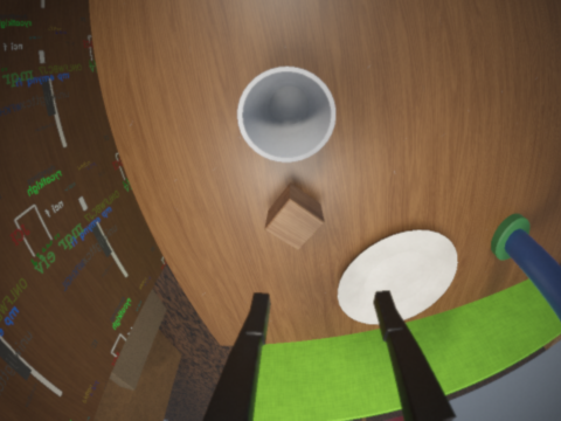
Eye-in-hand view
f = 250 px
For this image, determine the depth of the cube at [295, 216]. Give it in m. 0.259 metres
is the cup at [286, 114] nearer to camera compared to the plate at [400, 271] Yep
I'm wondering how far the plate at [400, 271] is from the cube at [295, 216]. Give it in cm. 20.9 centimetres
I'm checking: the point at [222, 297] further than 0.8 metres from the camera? Nope
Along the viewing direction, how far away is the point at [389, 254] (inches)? 12.8 inches
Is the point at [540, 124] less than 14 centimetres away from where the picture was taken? Nope
